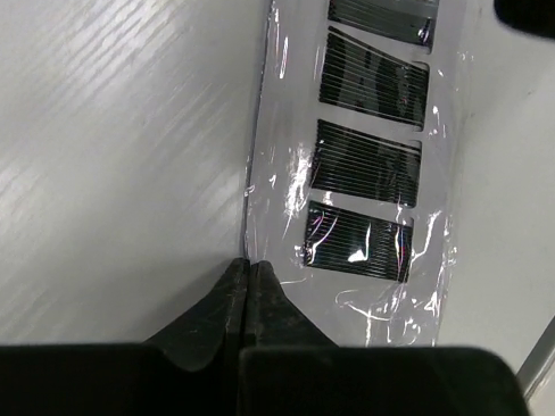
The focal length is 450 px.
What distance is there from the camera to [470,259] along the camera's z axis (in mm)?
189

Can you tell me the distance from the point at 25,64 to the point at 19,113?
0.042ft

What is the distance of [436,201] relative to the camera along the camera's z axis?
0.176 meters

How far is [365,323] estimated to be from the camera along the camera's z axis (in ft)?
0.548

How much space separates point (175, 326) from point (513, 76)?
176mm

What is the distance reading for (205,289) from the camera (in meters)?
0.142

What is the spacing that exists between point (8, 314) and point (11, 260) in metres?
0.015

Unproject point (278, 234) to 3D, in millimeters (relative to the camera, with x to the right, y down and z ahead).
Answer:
(0, 9, 150)

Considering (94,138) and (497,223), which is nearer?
(94,138)

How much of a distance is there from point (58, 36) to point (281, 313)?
94mm

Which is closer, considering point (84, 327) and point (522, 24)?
point (522, 24)

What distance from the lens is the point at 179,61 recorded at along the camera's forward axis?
13.2 centimetres

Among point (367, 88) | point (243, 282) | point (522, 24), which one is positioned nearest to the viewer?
point (522, 24)

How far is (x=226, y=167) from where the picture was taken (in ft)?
0.464

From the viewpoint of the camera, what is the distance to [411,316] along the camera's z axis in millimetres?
176

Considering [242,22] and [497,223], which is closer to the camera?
[242,22]

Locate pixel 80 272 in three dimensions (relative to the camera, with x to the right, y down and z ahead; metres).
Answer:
(-0.057, 0.019, 0.126)

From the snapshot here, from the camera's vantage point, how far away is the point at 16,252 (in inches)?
4.69

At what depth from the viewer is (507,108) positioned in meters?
0.189

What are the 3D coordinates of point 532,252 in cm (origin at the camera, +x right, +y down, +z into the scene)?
(11.7, 2.1, 20.5)

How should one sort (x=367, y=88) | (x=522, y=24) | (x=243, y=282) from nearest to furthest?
(x=522, y=24), (x=243, y=282), (x=367, y=88)

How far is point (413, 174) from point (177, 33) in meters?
0.098

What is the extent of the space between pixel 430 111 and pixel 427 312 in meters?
0.079
